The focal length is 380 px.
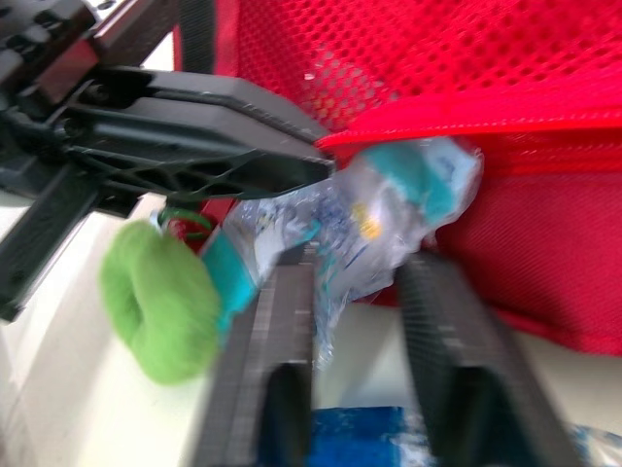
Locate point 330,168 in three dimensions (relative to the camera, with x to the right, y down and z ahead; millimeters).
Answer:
(5, -16, 97)

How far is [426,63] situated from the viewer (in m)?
0.116

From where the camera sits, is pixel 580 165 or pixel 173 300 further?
pixel 173 300

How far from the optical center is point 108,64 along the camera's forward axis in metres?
0.107

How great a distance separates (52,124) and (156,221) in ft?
0.167

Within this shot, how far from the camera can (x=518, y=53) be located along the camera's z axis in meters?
0.095

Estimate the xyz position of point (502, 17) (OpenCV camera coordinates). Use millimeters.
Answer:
(50, -56, 98)

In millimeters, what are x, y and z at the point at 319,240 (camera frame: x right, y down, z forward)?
(2, 2, 93)

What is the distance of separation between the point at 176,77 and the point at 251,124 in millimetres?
26

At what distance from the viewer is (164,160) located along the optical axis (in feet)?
0.318

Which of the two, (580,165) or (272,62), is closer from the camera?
(580,165)

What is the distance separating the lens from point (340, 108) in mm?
142

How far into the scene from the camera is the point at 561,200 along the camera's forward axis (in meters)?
0.077

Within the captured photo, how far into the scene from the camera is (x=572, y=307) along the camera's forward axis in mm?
75

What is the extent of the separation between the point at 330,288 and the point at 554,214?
5.0 centimetres

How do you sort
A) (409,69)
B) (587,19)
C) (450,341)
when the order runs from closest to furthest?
(450,341)
(587,19)
(409,69)

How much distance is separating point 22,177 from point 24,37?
3.7cm

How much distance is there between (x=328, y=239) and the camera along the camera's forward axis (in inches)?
3.62

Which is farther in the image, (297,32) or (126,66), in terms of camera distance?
(297,32)

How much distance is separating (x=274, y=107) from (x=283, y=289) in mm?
52

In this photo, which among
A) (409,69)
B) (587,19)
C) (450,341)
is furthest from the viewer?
(409,69)

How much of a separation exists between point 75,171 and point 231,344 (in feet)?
0.279

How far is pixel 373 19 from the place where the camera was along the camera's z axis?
13.1cm
